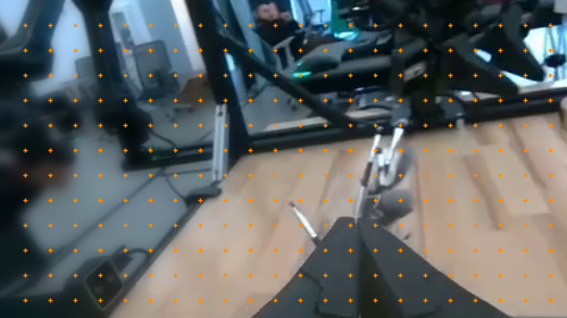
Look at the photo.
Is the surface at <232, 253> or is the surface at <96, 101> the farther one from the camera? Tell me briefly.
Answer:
the surface at <96, 101>
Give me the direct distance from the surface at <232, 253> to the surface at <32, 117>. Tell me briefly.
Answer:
Straight line: 34.0 centimeters.
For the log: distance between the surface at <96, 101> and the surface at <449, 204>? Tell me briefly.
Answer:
Somewhere around 68.1 centimeters.
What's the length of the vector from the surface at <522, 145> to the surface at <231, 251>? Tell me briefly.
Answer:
Approximately 43.5 centimeters.
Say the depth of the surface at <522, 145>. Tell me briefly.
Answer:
57.5 centimeters from the camera.
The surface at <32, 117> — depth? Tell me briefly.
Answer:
59.5 centimeters.
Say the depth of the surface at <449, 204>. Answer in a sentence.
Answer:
That's 48.3 centimeters.
